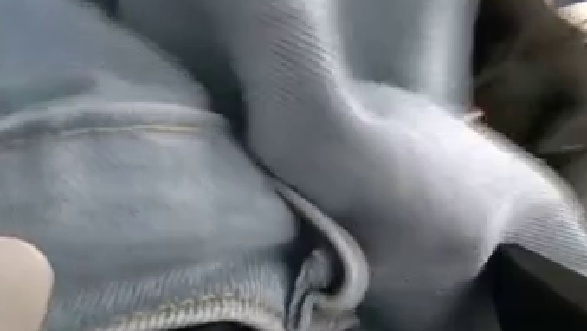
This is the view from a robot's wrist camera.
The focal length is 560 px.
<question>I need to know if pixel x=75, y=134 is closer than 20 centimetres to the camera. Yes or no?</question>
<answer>yes</answer>
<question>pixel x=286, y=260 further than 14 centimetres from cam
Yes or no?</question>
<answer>no</answer>
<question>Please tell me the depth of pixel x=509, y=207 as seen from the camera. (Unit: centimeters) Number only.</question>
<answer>9.6</answer>
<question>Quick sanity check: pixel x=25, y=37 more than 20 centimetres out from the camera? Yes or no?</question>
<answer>no</answer>
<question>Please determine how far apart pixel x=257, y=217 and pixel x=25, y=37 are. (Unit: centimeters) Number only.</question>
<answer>5.3</answer>
